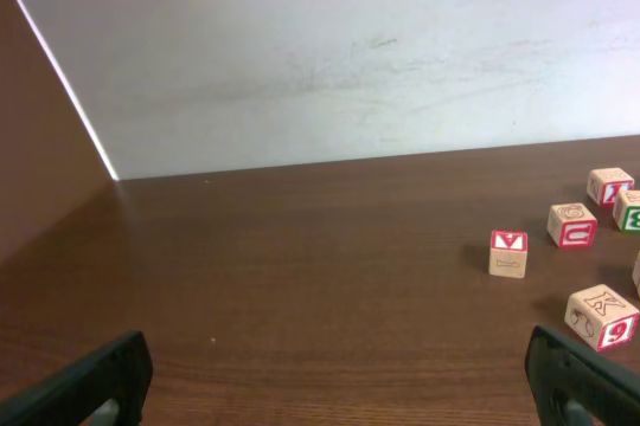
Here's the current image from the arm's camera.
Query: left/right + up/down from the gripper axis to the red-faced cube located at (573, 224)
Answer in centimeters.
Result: 21.6 cm right, 9.2 cm down
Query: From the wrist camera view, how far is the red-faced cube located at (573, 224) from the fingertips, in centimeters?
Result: Approximately 34.0 cm
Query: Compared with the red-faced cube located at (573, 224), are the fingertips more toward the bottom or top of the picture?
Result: Bottom
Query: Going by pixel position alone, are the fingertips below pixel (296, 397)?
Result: No
